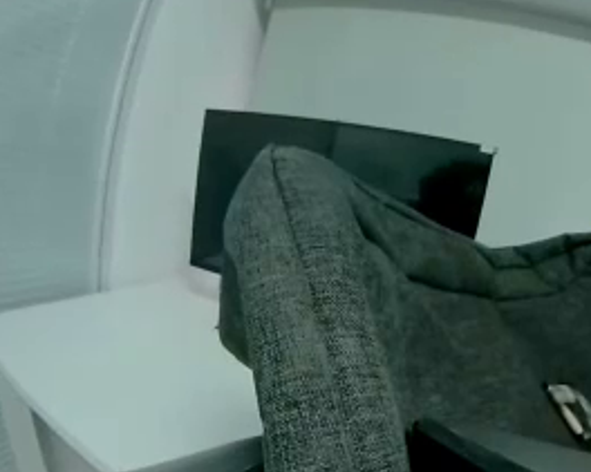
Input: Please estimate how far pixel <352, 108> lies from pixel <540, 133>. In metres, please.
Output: 0.534 metres
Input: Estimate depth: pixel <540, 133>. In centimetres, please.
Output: 72.7 centimetres
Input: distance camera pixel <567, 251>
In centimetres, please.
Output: 24.2 centimetres
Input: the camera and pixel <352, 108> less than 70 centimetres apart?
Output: no
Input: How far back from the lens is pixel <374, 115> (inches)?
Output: 36.5 inches
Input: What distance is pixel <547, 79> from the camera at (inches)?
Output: 28.0 inches
